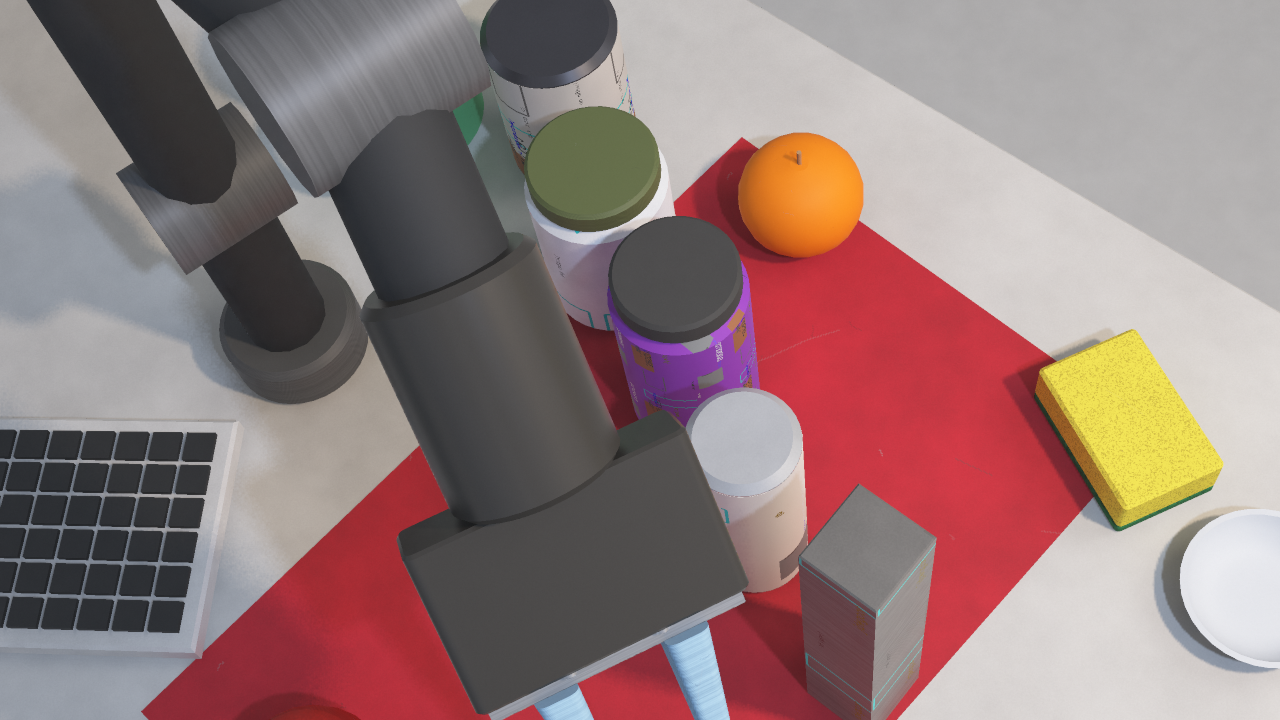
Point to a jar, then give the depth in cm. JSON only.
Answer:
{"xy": [592, 199], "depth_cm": 83.6}

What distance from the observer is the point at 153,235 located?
3.275ft

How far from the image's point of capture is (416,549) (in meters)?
0.543

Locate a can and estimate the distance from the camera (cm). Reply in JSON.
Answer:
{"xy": [552, 62], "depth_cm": 88.7}

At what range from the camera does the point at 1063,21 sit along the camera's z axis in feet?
6.794

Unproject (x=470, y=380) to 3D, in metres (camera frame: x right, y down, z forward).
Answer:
(-0.051, 0.006, 0.515)

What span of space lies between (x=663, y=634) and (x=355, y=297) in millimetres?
422

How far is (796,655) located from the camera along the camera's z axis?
84.1cm

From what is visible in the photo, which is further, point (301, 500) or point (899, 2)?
point (899, 2)

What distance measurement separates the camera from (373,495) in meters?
0.905

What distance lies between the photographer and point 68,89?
41.55 inches

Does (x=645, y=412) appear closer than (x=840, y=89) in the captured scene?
Yes

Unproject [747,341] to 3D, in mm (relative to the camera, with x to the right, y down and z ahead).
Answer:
(52, -9, 827)

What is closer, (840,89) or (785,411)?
(785,411)

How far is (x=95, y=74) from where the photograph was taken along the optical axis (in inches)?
27.29

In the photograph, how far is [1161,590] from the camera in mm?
836

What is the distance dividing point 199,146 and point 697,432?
25.4 centimetres

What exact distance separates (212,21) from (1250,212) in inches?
64.48

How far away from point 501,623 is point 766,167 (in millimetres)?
414
